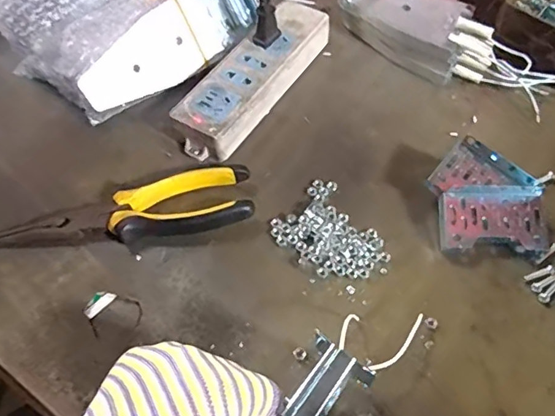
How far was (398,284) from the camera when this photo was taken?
352mm

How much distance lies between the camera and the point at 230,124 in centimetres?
40.1

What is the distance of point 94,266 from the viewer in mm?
372

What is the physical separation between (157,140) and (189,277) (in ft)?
0.47

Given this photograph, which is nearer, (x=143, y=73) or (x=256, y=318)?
(x=256, y=318)

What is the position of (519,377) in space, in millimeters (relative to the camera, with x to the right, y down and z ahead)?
(164, 115, 312)

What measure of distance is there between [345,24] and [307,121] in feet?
0.47

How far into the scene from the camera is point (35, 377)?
32.5 cm

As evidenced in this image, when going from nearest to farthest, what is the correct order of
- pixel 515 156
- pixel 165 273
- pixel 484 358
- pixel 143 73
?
pixel 484 358 → pixel 165 273 → pixel 515 156 → pixel 143 73

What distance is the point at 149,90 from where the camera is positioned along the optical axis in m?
0.46

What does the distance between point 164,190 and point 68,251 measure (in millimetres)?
85

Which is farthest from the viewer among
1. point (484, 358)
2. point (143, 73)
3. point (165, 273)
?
point (143, 73)

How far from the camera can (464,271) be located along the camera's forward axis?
14.03 inches

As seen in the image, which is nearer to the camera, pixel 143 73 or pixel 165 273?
pixel 165 273

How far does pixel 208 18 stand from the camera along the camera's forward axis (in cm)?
46.3

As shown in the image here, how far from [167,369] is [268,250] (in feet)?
0.50

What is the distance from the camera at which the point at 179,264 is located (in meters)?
0.37

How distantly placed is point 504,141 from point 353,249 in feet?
0.57

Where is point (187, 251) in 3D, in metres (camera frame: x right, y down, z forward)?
(-0.068, 0.034, 0.376)

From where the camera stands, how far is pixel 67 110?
457 mm

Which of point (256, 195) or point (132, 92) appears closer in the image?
point (256, 195)

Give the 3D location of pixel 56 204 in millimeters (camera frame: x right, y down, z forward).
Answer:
(-177, -2, 404)

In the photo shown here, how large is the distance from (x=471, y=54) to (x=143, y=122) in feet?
1.01
